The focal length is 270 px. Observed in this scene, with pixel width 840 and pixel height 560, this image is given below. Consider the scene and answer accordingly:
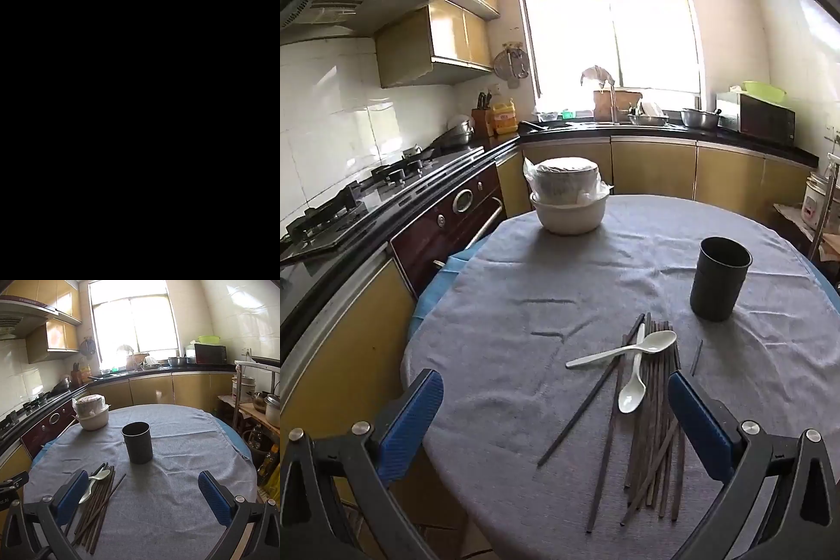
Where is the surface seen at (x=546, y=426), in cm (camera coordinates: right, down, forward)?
(-1.5, 15.9, 25.6)

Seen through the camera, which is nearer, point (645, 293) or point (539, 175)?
point (645, 293)

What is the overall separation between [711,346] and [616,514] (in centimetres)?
24.6

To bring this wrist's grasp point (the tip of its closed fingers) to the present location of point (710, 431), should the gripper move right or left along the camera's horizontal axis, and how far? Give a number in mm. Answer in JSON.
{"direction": "right", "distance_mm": 54}

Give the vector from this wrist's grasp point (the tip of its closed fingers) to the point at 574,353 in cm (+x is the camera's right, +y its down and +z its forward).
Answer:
(2.2, 5.3, 20.7)

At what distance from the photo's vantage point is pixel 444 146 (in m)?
1.247

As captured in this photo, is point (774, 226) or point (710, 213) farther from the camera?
point (774, 226)

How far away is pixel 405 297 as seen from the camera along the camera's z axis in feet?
1.457

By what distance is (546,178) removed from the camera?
1.705 ft

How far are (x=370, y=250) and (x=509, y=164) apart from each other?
2.597ft

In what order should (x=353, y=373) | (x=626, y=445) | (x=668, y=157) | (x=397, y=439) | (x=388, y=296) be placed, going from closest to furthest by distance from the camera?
1. (x=397, y=439)
2. (x=626, y=445)
3. (x=353, y=373)
4. (x=388, y=296)
5. (x=668, y=157)

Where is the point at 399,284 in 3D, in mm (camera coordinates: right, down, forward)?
(-300, 6, 431)

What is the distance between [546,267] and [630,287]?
163mm

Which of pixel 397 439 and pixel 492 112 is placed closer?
pixel 397 439

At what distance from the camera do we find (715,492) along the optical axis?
0.163 m

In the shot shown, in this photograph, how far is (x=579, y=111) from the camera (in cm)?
152.7

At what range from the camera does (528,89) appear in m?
1.415

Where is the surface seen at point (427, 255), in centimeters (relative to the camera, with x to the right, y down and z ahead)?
(-28.4, -5.5, 51.8)

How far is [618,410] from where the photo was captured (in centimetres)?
26.3

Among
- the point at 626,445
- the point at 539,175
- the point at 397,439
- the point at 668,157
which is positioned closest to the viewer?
the point at 397,439

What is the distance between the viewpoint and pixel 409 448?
6.7cm

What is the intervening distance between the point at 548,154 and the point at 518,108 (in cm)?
67.8

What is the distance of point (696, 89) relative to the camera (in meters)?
1.282

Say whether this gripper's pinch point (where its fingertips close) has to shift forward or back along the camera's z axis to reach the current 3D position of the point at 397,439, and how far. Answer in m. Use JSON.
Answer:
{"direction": "back", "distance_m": 0.067}

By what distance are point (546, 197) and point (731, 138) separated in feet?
3.788

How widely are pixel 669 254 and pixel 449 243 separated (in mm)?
499

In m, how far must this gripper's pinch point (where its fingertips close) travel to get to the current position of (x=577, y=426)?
0.171
